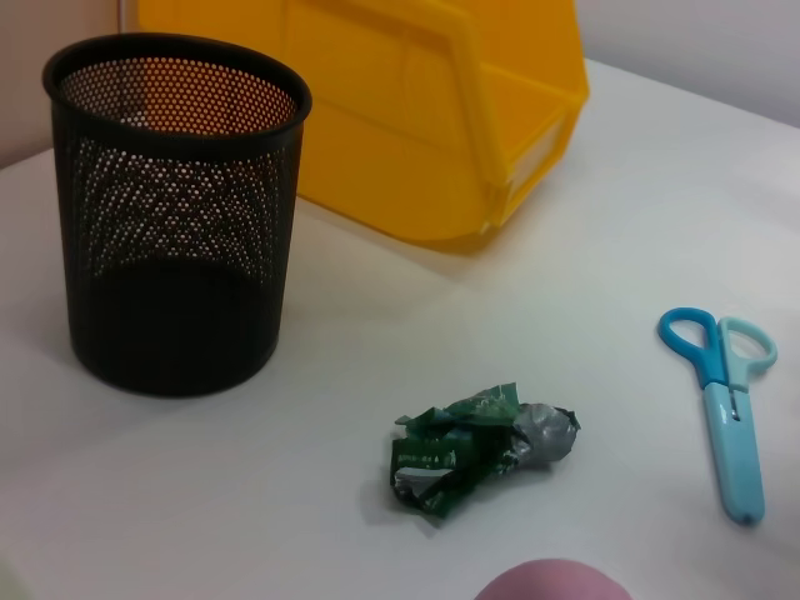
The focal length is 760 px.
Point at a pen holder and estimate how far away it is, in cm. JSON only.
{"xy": [176, 225], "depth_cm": 23.8}
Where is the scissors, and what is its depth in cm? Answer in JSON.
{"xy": [728, 400], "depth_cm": 32.3}
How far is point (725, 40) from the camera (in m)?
0.677
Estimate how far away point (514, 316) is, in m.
0.356
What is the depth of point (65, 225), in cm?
25.3
